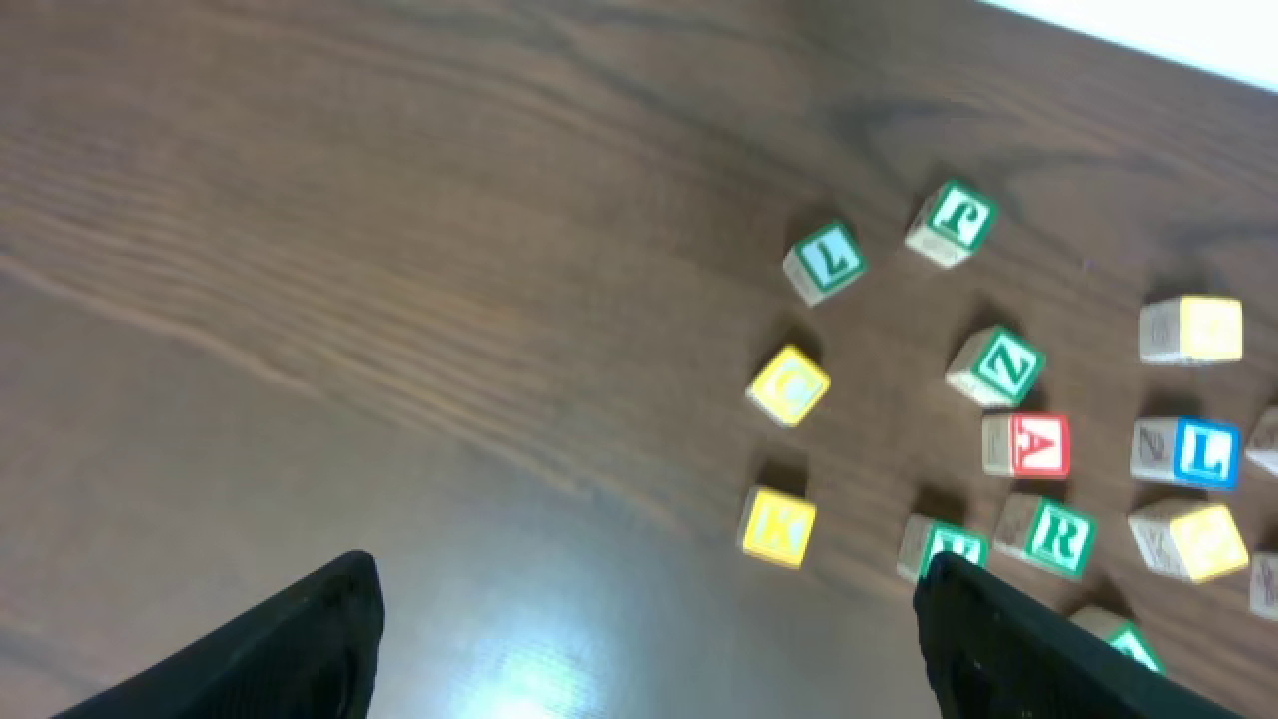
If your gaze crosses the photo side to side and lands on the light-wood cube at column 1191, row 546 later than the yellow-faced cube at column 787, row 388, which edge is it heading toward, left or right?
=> Right.
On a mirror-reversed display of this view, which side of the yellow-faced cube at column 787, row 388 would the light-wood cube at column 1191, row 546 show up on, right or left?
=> Left.
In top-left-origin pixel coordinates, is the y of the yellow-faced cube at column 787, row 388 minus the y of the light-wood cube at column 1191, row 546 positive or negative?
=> Negative.
